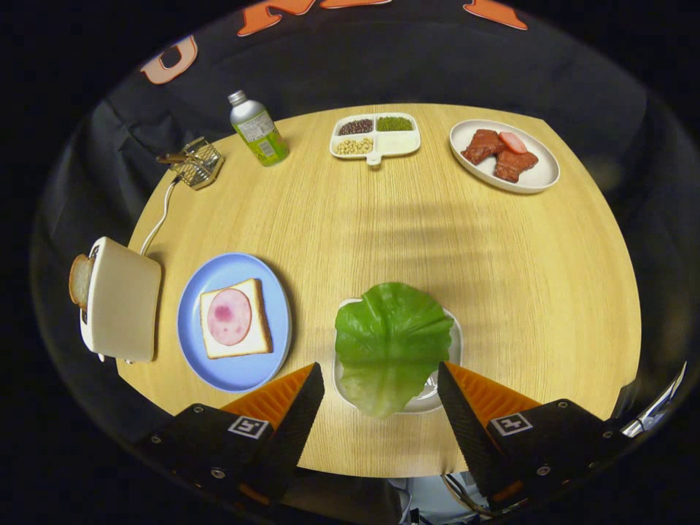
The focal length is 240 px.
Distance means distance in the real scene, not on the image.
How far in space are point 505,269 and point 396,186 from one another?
20.4 centimetres

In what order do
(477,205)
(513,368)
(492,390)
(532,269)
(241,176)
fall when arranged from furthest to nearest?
(241,176), (477,205), (532,269), (513,368), (492,390)

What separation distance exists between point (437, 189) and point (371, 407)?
33.4cm

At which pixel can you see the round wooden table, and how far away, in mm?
[527,292], 235 mm

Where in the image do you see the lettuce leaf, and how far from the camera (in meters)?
(391, 339), 0.232 meters

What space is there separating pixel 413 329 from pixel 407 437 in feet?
0.518

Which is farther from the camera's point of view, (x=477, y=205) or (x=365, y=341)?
(x=477, y=205)

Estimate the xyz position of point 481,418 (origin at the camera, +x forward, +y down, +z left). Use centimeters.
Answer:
(6.8, 7.6, -5.3)

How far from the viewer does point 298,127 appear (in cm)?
47.2

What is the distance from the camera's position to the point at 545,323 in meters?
0.213

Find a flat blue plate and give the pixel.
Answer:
(228,271)

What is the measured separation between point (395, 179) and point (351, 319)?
24.3cm

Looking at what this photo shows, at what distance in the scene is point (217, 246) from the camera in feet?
1.231

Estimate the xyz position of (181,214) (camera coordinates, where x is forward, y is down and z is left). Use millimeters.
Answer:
(447, -130, 397)

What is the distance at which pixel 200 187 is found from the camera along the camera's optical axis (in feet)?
1.481

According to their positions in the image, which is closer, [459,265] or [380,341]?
[380,341]

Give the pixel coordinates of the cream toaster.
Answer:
[124, 300]

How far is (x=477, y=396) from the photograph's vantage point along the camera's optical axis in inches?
3.45

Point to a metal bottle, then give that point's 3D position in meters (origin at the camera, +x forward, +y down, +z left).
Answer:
[259,129], at (0.325, -0.257, 0.162)

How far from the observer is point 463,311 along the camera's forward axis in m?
0.248

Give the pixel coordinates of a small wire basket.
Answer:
(196,164)

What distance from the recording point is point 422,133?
0.375 metres

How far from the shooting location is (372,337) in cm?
23.5
